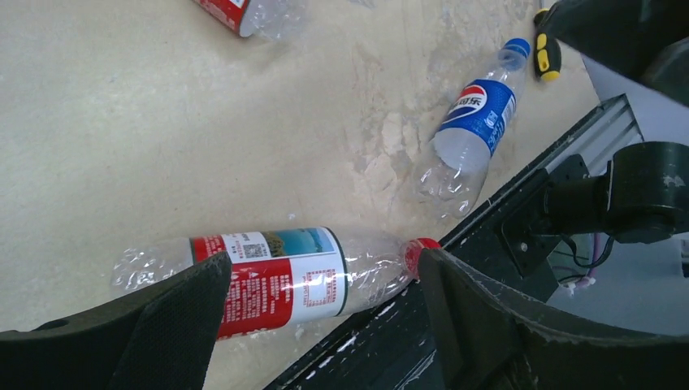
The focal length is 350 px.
Question: Depth estimate for the surface at column 527, row 270, please. (in inches) Just the number.
Answer: 15.2

Question: Which is nearer to the camera, would you say: the surface at column 642, row 327 or the surface at column 101, row 250?
Answer: surface at column 101, row 250

Question: The surface at column 389, row 102 closer than 6 in to the lens?
Answer: No.

Question: Is it the surface at column 120, row 338 or the surface at column 383, row 318 that's closer to the camera?
Answer: surface at column 120, row 338

Question: Say the depth of the surface at column 87, row 296. (in inches) Just the number.
Answer: 8.2

Question: Now find how far the surface at column 642, row 327 is from the surface at column 87, row 296. (in inches) Just the number.
Answer: 25.8

Question: how far apart the surface at column 527, row 270 and the surface at column 383, row 318
(in inches) Just the number.
Answer: 7.5

